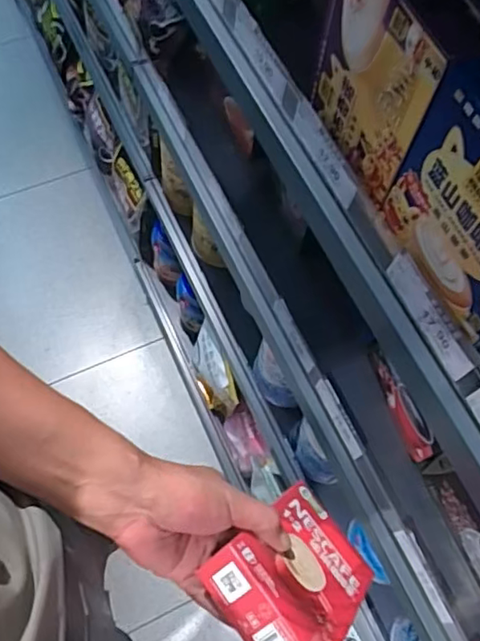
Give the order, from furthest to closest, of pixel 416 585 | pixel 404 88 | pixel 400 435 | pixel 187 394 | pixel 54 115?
pixel 54 115 → pixel 187 394 → pixel 400 435 → pixel 416 585 → pixel 404 88

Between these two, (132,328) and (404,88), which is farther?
(132,328)

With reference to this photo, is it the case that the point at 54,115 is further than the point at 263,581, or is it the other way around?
the point at 54,115

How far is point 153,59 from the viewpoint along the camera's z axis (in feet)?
2.92

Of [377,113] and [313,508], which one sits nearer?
[377,113]

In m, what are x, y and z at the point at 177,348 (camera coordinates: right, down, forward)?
(-0.150, 0.066, 1.394)

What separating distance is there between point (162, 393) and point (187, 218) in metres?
0.51

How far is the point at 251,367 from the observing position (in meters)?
1.02

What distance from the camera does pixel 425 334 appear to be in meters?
0.44

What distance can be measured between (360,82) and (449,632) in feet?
1.81

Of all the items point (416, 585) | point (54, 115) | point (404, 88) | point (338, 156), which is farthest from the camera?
point (54, 115)

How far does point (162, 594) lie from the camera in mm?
1269

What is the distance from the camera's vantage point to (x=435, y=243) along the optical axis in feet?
1.33

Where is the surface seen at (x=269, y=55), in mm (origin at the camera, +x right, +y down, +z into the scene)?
(25, -232, 506)

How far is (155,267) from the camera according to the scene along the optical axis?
1.39 m

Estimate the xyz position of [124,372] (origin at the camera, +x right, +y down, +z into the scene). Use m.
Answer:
(-0.295, 0.131, 1.475)

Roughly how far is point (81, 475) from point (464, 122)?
12.52 inches

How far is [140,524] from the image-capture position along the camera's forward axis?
383 millimetres

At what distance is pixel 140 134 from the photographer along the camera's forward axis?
1.12 metres

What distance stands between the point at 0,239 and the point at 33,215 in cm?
11.1

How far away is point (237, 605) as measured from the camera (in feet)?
1.27

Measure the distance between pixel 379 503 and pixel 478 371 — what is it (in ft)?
1.04

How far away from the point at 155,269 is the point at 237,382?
1.452 ft
